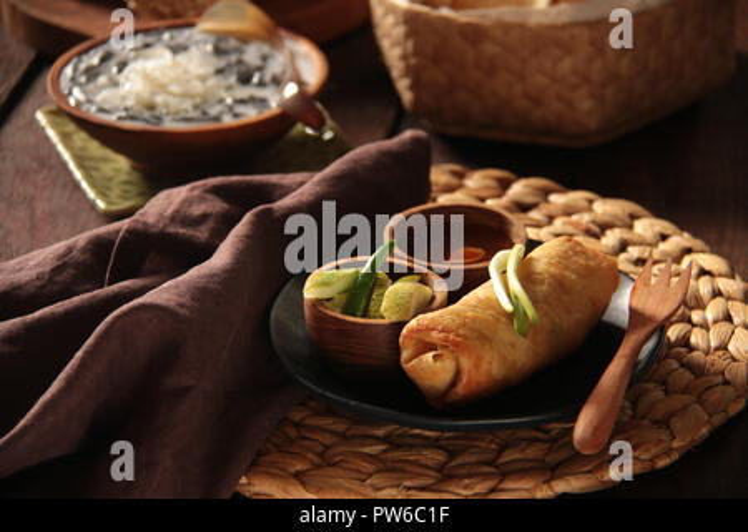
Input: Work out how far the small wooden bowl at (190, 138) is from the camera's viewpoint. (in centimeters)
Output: It's roughly 124.8 cm from the lens.
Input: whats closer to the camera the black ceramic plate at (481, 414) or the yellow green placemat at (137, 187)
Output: The nearer one is the black ceramic plate.
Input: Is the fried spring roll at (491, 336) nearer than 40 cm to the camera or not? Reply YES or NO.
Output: NO
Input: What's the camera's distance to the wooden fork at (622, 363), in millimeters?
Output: The depth is 950 mm.
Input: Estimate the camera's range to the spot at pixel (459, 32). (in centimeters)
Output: Roughly 128.8 cm.
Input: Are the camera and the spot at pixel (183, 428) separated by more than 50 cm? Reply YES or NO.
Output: YES
